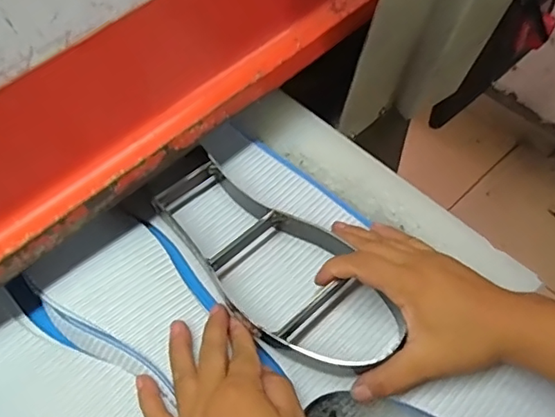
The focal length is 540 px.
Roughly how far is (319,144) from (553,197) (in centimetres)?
143.2

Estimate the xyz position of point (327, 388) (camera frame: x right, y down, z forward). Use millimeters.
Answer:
(37, 132, 397)

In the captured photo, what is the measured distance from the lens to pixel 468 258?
0.463 m

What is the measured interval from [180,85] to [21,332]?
25.9cm

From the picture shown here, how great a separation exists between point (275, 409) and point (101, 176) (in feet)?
0.687

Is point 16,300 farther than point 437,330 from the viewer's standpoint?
Yes

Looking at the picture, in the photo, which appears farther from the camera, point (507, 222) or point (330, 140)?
point (507, 222)

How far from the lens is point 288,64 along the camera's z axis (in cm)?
47.8

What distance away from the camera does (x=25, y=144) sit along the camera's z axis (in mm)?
449

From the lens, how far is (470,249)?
464mm

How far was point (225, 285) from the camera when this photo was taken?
17.77 inches

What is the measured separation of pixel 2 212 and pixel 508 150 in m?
1.688

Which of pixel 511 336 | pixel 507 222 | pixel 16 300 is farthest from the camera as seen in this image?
pixel 507 222

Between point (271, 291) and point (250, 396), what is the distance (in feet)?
0.369

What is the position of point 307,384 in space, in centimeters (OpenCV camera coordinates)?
(2.2, 12.9, 39.9)

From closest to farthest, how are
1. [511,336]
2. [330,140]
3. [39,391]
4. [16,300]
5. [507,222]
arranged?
[511,336] < [39,391] < [16,300] < [330,140] < [507,222]

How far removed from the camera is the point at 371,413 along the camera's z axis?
39.4cm

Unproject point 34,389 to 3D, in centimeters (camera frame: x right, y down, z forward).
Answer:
(-17.7, 13.2, 39.6)

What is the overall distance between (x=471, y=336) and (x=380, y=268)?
7.4 centimetres

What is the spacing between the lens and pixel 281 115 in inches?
21.71

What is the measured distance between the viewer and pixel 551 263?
5.391 ft

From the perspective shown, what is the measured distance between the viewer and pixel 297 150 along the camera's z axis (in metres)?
0.532

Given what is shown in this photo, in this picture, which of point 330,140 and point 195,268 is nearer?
point 195,268
